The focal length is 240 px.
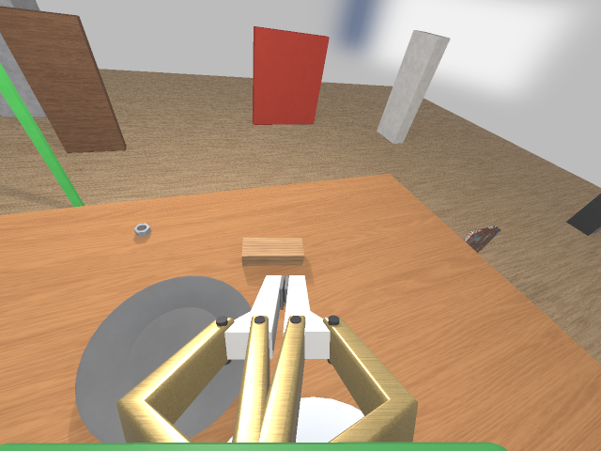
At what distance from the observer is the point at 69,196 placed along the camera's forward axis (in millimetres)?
1411

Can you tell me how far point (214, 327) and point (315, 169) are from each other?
2248mm

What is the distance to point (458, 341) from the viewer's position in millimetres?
332

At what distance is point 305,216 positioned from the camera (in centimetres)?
47.1

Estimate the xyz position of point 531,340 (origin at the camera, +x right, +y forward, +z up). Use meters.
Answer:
(0.331, 0.349, -0.164)

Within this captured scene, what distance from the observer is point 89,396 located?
22.3cm

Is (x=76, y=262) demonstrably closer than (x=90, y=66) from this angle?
Yes

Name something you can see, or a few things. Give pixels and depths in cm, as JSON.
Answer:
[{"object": "plate", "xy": [150, 344], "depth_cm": 27.1}, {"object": "nut", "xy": [142, 227], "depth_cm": 38.8}, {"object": "block", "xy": [272, 252], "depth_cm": 36.6}]

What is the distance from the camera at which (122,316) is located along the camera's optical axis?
0.278m

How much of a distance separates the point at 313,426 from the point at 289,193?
38.7 cm

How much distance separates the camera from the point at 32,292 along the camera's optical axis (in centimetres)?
29.6

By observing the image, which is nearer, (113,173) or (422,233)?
(422,233)

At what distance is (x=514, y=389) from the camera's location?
29.7 cm

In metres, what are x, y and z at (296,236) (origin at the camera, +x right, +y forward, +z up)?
(-0.007, 0.430, -0.019)

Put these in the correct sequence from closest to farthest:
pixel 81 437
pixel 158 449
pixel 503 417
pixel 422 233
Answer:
1. pixel 158 449
2. pixel 81 437
3. pixel 503 417
4. pixel 422 233

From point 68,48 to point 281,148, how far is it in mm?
1602

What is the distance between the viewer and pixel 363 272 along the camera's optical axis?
1.293ft

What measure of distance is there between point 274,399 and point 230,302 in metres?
0.264
